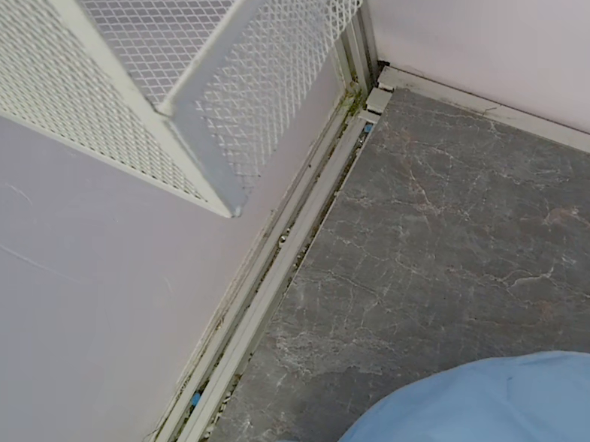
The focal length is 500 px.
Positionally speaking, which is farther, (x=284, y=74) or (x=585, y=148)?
(x=585, y=148)

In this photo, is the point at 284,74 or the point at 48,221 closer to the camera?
the point at 284,74

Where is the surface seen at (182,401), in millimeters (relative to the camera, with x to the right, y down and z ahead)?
(-96, 156, 499)

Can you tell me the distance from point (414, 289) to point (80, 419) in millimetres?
273

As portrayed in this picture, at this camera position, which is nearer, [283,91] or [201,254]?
[283,91]

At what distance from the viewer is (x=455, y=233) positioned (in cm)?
45.3

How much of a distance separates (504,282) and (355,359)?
0.480 feet

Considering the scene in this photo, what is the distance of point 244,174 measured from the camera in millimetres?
182

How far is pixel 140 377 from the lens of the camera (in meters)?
0.467

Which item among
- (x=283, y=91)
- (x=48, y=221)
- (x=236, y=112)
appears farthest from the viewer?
(x=48, y=221)

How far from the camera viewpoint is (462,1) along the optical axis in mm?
434

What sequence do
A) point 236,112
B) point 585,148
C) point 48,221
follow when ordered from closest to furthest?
point 236,112 → point 48,221 → point 585,148

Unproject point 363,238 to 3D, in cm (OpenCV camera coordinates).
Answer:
(6.7, 1.5, 47.9)

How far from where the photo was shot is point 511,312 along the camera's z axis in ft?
1.340

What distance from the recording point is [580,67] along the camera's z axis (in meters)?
0.413

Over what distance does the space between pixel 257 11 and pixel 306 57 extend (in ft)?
0.126

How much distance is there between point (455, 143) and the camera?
1.609 ft

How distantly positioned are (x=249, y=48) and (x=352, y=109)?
16.17 inches

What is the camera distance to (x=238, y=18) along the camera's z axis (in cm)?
15.1

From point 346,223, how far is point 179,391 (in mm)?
213

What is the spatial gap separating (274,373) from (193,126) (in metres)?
0.337

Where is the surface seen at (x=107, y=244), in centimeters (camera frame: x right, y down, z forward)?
(-12.0, 1.6, 38.9)

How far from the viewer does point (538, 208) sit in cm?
43.8
